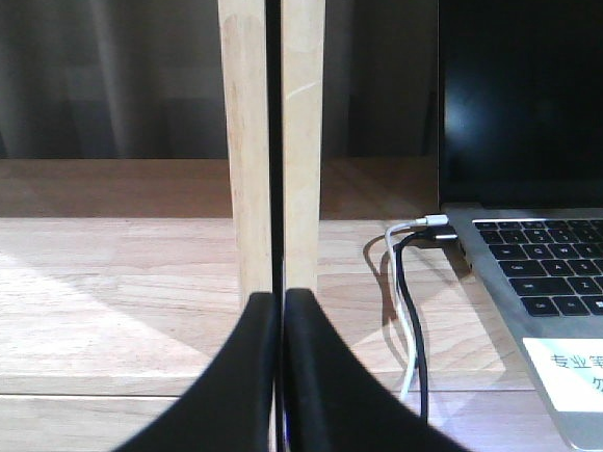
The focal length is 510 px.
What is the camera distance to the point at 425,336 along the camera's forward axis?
0.335 m

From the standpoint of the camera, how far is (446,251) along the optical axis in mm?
412

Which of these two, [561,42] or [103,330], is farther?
[561,42]

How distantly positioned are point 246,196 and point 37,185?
1.150ft

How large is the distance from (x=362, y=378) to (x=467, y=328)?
279mm

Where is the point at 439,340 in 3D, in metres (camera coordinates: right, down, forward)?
(0.086, 0.071, 0.332)

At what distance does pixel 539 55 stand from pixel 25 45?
0.539 meters

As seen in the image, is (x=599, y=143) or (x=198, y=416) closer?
(x=198, y=416)

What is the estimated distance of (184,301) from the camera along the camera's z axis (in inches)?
13.94

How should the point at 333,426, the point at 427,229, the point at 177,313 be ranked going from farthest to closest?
the point at 427,229 → the point at 177,313 → the point at 333,426

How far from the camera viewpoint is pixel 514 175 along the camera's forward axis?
44.6cm

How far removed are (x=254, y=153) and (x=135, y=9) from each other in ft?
1.406

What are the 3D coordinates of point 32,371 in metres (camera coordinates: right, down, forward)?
(-0.159, 0.086, 0.304)

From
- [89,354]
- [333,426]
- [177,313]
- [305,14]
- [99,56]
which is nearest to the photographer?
[333,426]

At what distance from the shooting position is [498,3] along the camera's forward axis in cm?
42.3

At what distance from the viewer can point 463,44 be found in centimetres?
42.9

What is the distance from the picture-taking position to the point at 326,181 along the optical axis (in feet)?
1.704

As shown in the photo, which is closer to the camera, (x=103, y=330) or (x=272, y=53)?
(x=272, y=53)

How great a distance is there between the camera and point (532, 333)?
321 millimetres

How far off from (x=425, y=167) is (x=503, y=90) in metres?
0.123

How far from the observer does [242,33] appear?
0.659ft

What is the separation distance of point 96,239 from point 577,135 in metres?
0.412

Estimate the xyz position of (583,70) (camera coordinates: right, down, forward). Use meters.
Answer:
(0.236, -0.131, 0.436)
